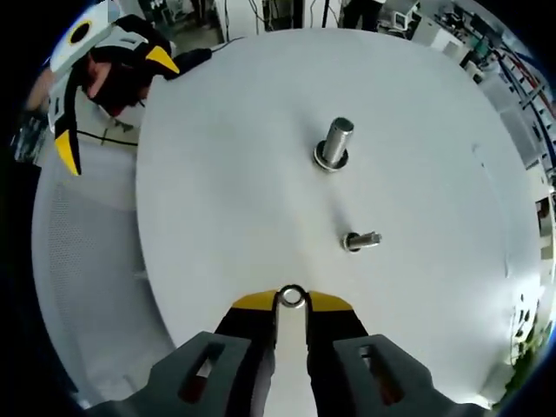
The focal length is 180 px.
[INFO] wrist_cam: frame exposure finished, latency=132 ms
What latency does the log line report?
The log line reports a latency of 132 ms.
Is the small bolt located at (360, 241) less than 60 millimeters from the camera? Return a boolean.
False
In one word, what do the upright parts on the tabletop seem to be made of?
Metal
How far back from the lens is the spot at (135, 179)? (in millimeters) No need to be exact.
Maybe 205 millimeters.
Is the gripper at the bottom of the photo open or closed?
It is closed around a small round piece.
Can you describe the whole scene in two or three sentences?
A white tabletop holds two bolt-like metal parts, one thicker than the other, and a gripper with yellow-tipped fingers at the bottom holds a small round metal piece. Another similar gripper device is at the upper left, near a pale mesh-like container. A cluttered room is visible around the table.
